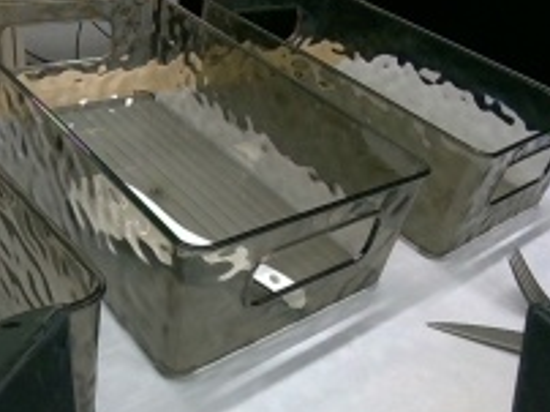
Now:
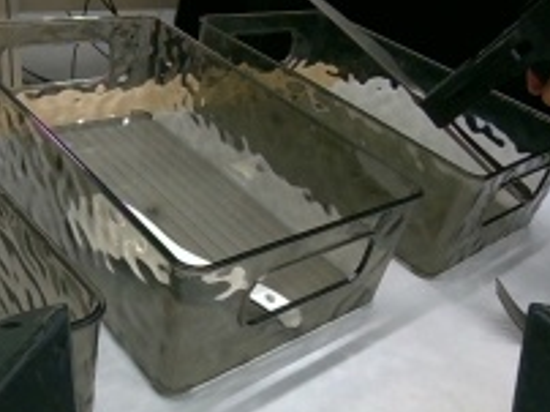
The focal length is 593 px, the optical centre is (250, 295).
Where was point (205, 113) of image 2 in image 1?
[208, 92]
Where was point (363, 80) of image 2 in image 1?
[369, 58]
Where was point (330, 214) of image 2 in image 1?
[336, 193]
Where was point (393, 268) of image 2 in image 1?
[399, 248]
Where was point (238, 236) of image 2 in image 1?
[241, 215]
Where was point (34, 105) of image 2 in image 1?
[35, 85]
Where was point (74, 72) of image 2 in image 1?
[78, 52]
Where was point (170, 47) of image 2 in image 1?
[172, 25]
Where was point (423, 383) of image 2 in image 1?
[429, 364]
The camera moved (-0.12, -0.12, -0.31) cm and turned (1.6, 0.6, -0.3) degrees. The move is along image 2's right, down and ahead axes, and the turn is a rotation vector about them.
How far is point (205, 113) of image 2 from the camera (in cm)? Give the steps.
In image 1: (208, 92)
Lens distortion: small
With the camera's turn undone = (208, 92) rotated by (-1.6, -0.6, 0.3) degrees = (203, 110)
Shift in y = 110 − 113 = -3 px, too small to triangulate
Depth ≈ 42.5 cm
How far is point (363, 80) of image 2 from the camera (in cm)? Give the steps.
In image 1: (369, 58)
Lens distortion: small
With the camera's turn undone = (369, 58) rotated by (-1.6, -0.6, 0.3) degrees = (363, 78)
Shift in y = 78 − 80 = -2 px, too small to triangulate
Depth ≈ 54.0 cm
